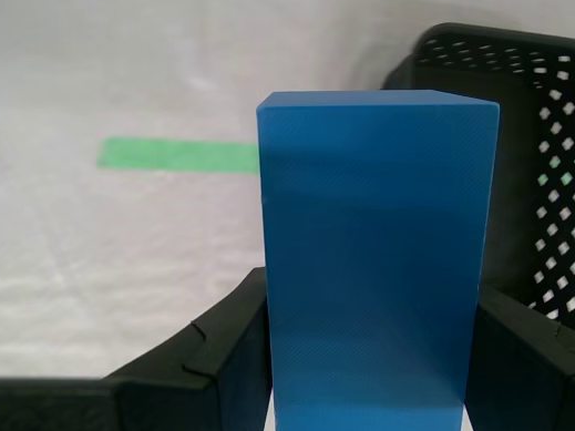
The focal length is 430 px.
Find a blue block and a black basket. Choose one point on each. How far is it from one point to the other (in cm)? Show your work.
Blue block: at (377, 178), depth: about 7.5 cm
Black basket: at (544, 79), depth: about 30.7 cm
Gap in the image plane: about 17.7 cm
Depth gap = 30.7 - 7.5 = 23.2 cm
Straight-line distance = sqrt(gap in the image plane^2 + depth gap^2) = sqrt(17.7^2 + 23.2^2) = 29.2 cm
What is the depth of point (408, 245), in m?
0.080
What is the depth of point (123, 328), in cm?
26.6
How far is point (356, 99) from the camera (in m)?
0.082
